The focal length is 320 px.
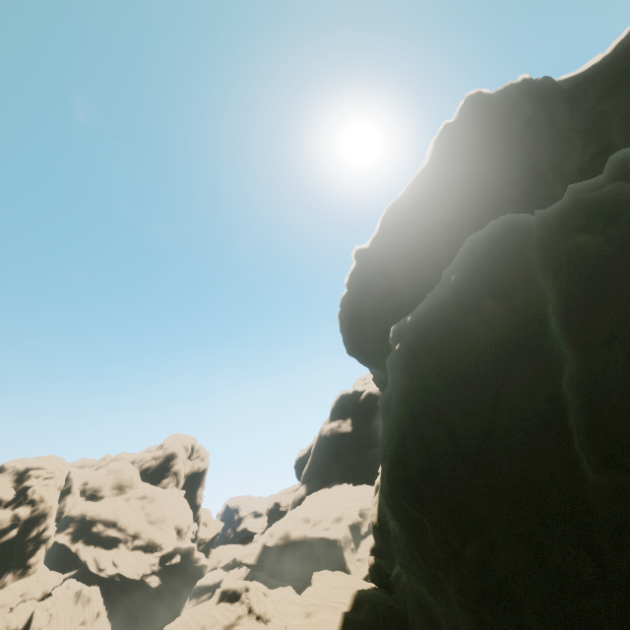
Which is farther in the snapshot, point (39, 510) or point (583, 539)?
point (39, 510)

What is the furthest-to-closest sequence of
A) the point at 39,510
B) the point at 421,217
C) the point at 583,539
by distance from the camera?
the point at 39,510 → the point at 421,217 → the point at 583,539

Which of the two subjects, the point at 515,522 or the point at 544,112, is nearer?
the point at 515,522

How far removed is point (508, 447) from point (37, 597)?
66957 millimetres

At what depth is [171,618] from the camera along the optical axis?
60.4m

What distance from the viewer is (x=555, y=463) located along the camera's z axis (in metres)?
12.2

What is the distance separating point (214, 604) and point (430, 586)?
115 feet

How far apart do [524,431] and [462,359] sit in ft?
12.2

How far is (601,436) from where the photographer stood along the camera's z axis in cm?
1059

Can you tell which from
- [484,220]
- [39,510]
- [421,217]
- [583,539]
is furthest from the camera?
[39,510]

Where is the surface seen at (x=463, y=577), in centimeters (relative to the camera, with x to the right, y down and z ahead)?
(587, 1040, 1248)

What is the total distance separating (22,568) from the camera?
46625 millimetres

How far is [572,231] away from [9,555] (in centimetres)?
7544

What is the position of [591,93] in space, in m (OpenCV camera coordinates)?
(27.06, -21.76, 30.88)

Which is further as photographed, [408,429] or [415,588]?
[415,588]

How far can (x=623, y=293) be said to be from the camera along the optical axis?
414 inches

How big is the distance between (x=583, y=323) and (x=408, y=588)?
2233 cm

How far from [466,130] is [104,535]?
313 ft

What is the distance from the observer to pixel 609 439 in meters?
10.4

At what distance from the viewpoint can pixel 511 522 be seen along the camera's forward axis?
493 inches

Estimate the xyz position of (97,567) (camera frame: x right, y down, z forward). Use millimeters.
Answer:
(-41516, 48294, 60250)

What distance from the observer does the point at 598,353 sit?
10672mm

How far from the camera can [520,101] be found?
33.1 m
